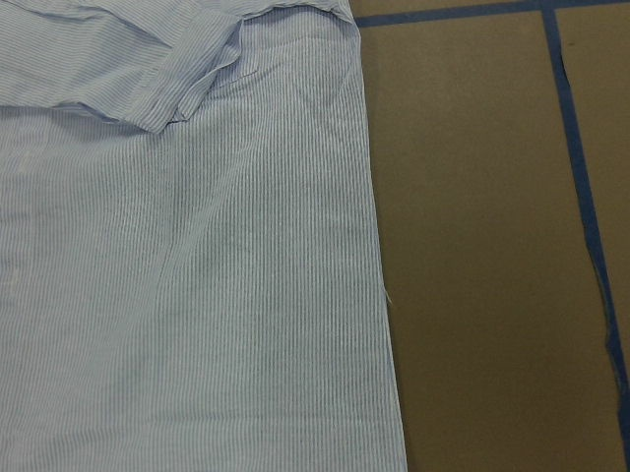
Input: is point 169,259 closer than 70 centimeters to the camera
Output: yep
Input: Give me the range from the camera to point 140,298. (Unit: cm) Round it. Tell me briefly.
Output: 31 centimeters or so.
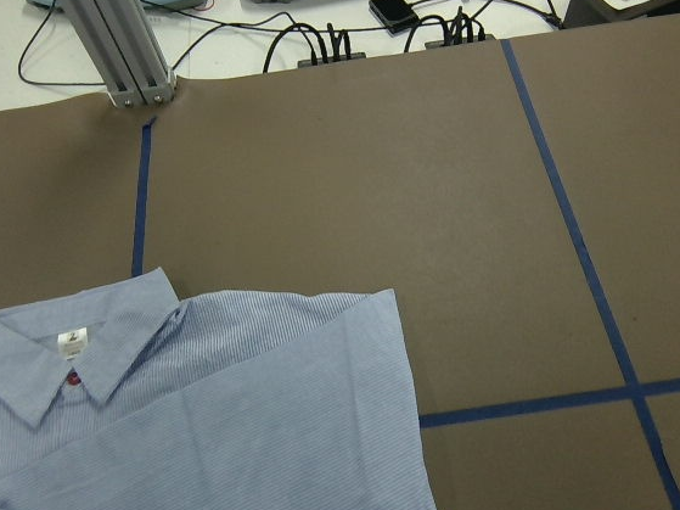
Input: is point 565,100 closer than 30 centimeters to the camera
Output: nope
Input: Give me the range from the camera to point 170,245. (Unit: cm) Round it. Tell me briefly.
Output: 53 centimeters or so.
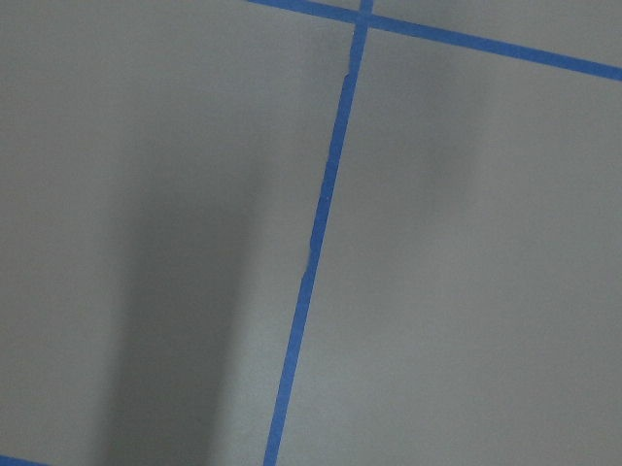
Input: is point 474,214 closer than 47 centimeters to the camera
Output: yep
Input: Give me the range from the camera to point 255,44. (Unit: cm) Round it. Tell me briefly.
Output: 35 centimeters or so.
